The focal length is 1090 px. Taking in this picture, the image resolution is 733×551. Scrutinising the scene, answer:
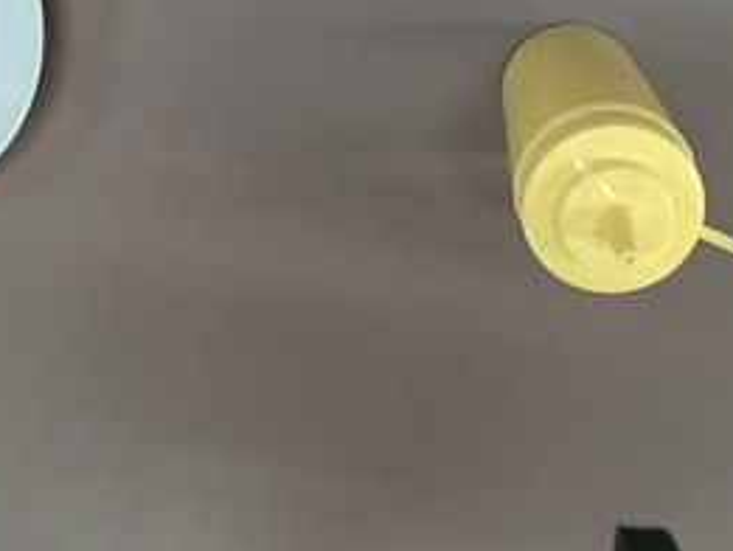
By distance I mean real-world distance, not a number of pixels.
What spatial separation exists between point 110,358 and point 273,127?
0.161m

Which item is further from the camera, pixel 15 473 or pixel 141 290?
pixel 15 473

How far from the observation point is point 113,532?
2.113 ft

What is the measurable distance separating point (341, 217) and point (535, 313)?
11.1 centimetres

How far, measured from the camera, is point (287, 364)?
1.931 ft

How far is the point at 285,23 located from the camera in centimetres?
51.3

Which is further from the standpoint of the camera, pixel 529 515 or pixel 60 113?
pixel 529 515

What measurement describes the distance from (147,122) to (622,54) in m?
0.234

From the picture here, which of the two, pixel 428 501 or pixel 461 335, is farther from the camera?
pixel 428 501

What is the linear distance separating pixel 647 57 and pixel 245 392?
0.899ft

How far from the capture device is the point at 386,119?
0.528m

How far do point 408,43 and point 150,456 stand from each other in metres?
0.276

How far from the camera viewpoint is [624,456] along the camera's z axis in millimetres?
594

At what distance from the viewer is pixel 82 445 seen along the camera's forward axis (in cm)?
62.1

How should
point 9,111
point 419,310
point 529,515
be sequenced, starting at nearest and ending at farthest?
point 9,111, point 419,310, point 529,515

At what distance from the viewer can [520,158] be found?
39.8cm

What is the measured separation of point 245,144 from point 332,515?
220mm

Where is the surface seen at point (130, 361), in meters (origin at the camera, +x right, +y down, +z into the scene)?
(-0.127, 0.045, 0.597)

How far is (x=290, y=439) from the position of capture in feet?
1.993

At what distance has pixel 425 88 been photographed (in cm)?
52.0

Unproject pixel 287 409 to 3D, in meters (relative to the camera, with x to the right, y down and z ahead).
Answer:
(-0.043, 0.071, 0.600)

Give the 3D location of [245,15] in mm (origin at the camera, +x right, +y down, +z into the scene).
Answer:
(-58, -125, 513)

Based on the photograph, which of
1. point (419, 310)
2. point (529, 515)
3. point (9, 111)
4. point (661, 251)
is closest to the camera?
point (661, 251)
